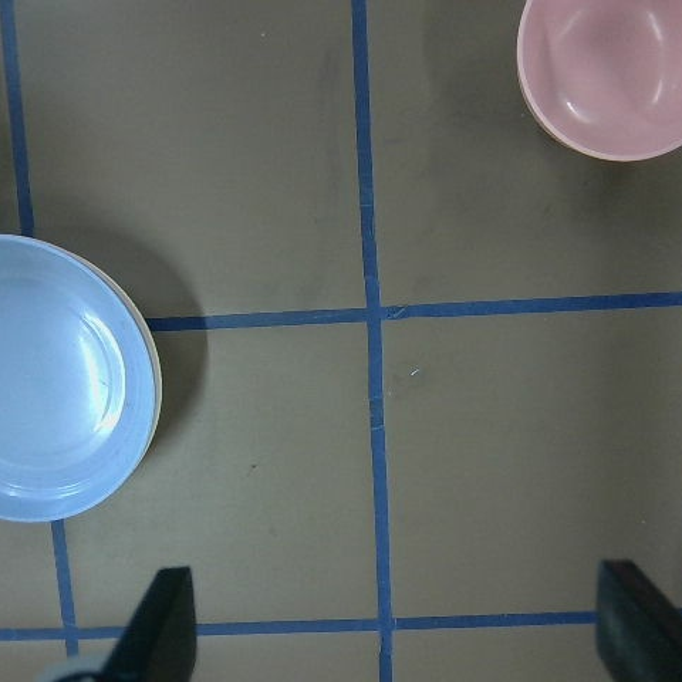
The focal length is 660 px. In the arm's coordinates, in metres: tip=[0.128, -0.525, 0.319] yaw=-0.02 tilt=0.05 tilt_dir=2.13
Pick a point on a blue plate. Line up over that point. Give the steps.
Blue plate: at (22, 363)
Going straight down, the gripper lands at: (373, 389)
Offset right in the image: about -0.256 m
Offset up in the image: about 0.026 m
Image right, in the arm's axes = (cos(yaw), sin(yaw)) = (cos(-0.02), sin(-0.02)) = (1.000, -0.020)
Image up, in the arm's axes = (-sin(yaw), cos(yaw)) = (0.020, 1.000)
Move = offset right * image right + offset up * image up = -0.256 * (1.000, -0.020) + 0.026 * (0.020, 1.000) = (-0.255, 0.031) m
Target = tip + move = (0.128, -0.525) + (-0.255, 0.031) = (-0.127, -0.494) m
Distance to move = sqrt((-0.255)^2 + 0.031^2) = 0.257 m
Lined up before moving (within 0.02 m)? 0.257 >= 0.02, so no
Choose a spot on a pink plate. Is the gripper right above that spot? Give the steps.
Pink plate: at (625, 78)
Going straight down, the gripper lands at: (373, 389)
Offset right in the image: about 0.173 m
Offset up in the image: about 0.209 m
Image right, in the arm's axes = (cos(yaw), sin(yaw)) = (cos(-0.02), sin(-0.02)) = (1.000, -0.020)
Image up, in the arm's axes = (-sin(yaw), cos(yaw)) = (0.020, 1.000)
Move = offset right * image right + offset up * image up = 0.173 * (1.000, -0.020) + 0.209 * (0.020, 1.000) = (0.177, 0.206) m
Target = tip + move = (0.128, -0.525) + (0.177, 0.206) = (0.305, -0.319) m
Distance to move = sqrt(0.177^2 + 0.206^2) = 0.272 m
Lined up (within 0.02 m)? 0.272 >= 0.02, so no
